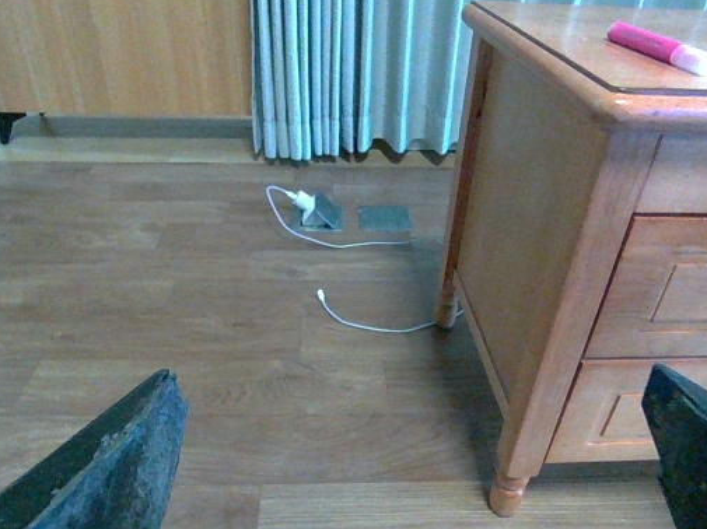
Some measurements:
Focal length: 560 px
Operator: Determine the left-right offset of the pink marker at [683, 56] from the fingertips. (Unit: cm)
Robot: Just about 23.9 cm right.
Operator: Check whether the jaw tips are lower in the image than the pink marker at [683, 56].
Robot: Yes.
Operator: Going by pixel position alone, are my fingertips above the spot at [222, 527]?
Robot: Yes.
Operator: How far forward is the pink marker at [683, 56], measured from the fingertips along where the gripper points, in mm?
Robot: That'd be 363 mm.
